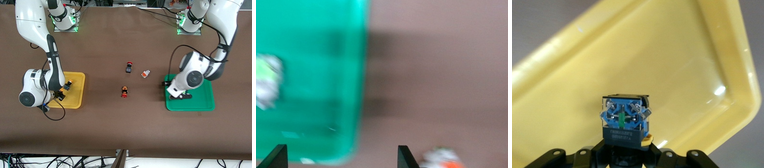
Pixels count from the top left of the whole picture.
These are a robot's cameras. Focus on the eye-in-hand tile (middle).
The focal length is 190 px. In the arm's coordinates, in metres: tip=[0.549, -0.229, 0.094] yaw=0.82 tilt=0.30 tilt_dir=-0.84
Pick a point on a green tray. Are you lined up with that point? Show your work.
Green tray: pixel (343, 18)
Going straight down, the gripper lands at: (348, 105)
Error right in the picture ≈ -0.003 m
Error up in the picture ≈ 0.103 m
Picture right, in the arm's axes = (cos(yaw), sin(yaw)) = (cos(0.82), sin(0.82)) = (0.682, 0.731)
Picture up, in the arm's axes = (-sin(yaw), cos(yaw)) = (-0.731, 0.682)
Move = error right × picture right + error up × picture up = -0.003 × (0.682, 0.731) + 0.103 × (-0.731, 0.682) = (-0.077, 0.068) m
New position = tip + move = (0.549, -0.229) + (-0.077, 0.068) = (0.472, -0.161) m
Distance to move = √((-0.077)² + 0.068²) = 0.103 m
Lined up (within 0.02 m)? 0.103 ≥ 0.02, so no
